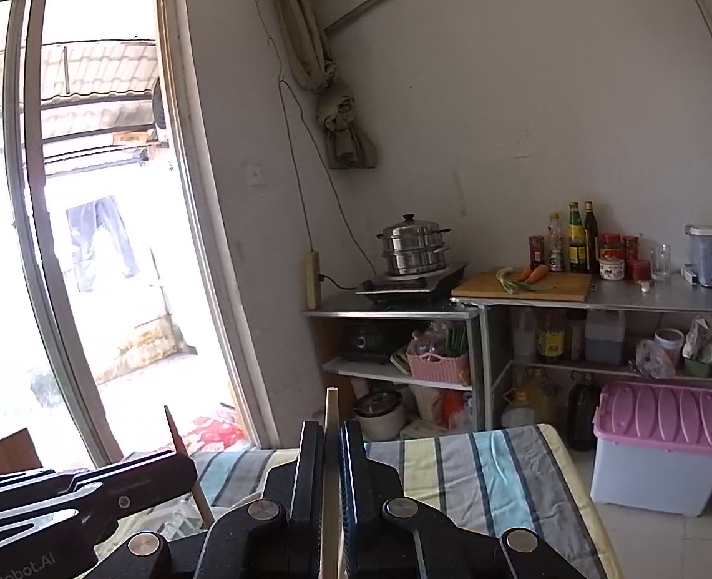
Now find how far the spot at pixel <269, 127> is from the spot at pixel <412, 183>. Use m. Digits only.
0.67
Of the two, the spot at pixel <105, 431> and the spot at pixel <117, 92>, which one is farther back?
spot at pixel <117, 92>
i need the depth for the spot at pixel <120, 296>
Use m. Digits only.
2.65
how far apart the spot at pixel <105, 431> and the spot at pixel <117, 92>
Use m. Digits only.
2.61
